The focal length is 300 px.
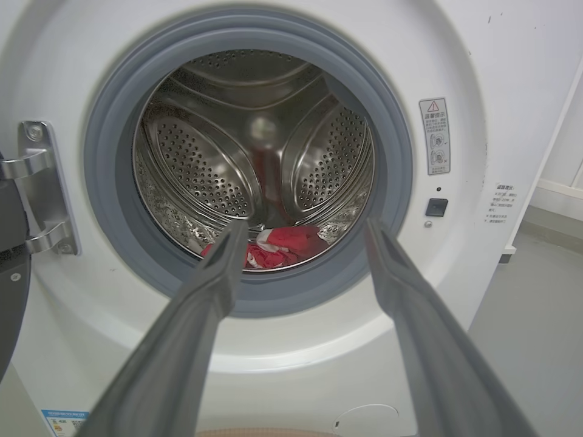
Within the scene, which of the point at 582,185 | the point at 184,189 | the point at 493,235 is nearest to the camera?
the point at 493,235

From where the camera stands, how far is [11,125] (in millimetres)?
275

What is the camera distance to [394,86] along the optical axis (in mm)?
281

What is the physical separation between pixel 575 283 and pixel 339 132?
1120mm

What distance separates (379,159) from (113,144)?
272mm

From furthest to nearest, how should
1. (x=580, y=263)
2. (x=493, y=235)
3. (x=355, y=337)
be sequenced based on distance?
(x=580, y=263), (x=355, y=337), (x=493, y=235)

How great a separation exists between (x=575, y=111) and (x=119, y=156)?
1961mm

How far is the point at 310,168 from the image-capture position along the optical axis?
72.8 centimetres

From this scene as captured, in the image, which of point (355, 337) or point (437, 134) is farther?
point (355, 337)

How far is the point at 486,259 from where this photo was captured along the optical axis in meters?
0.36

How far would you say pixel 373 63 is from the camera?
27.2 cm

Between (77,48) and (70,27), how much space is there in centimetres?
1.6

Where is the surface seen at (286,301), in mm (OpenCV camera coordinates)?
(-6, 108, 396)

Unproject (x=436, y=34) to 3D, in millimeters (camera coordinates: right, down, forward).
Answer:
(130, -166, 253)

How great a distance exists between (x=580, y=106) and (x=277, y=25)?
185.0 centimetres

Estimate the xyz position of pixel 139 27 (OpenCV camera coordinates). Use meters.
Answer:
(-0.128, -0.161, 0.251)

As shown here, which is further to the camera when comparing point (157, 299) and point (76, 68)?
point (157, 299)

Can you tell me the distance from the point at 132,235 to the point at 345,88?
28.3 cm

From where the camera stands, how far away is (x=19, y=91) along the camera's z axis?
26.6cm

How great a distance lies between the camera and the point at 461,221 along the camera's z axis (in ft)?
1.12

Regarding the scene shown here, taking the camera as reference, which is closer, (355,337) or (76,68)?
(76,68)

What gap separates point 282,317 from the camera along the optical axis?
412mm

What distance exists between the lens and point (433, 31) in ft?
0.83
